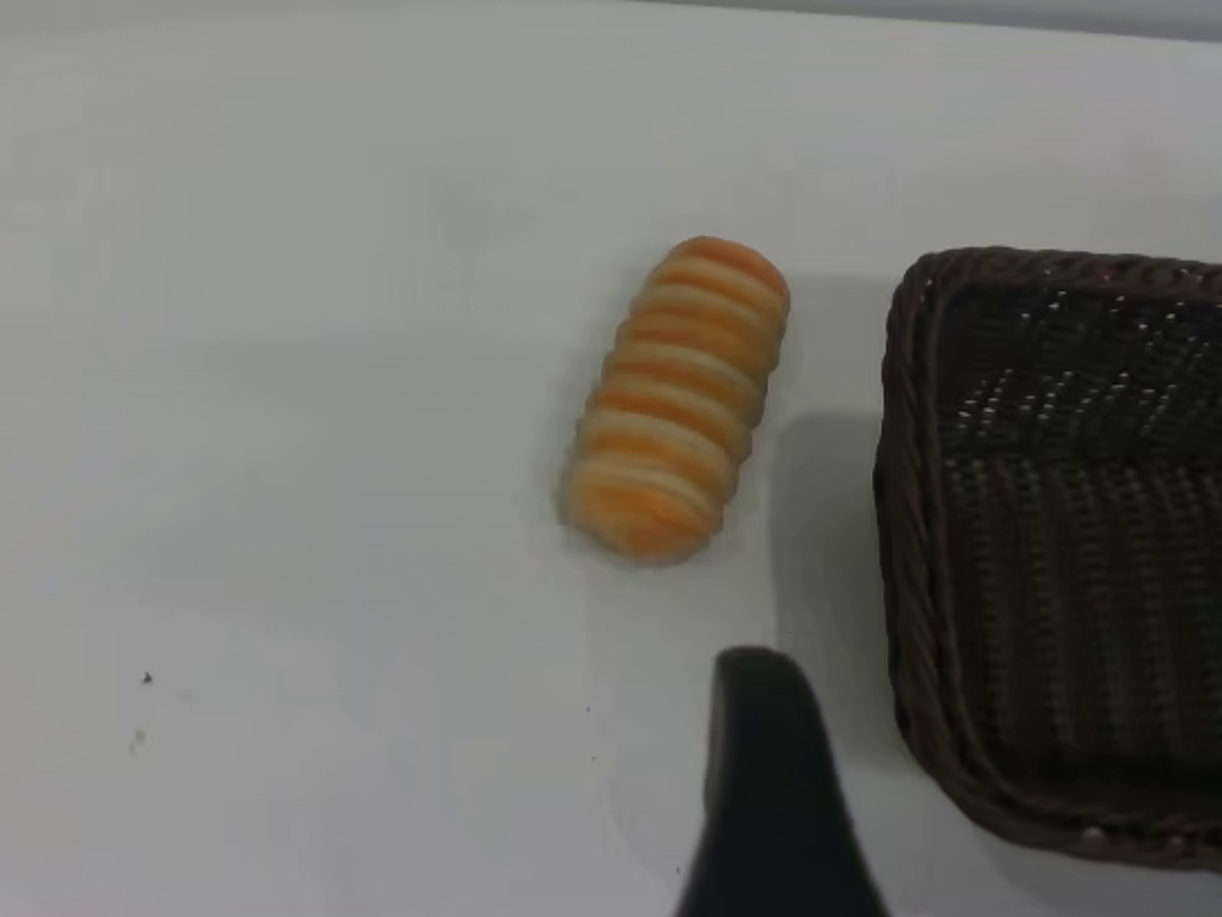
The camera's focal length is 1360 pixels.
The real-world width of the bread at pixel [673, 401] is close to 6 cm.
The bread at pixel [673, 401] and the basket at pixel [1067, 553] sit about 16 cm from each other.
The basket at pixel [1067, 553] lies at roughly 53 cm from the camera.
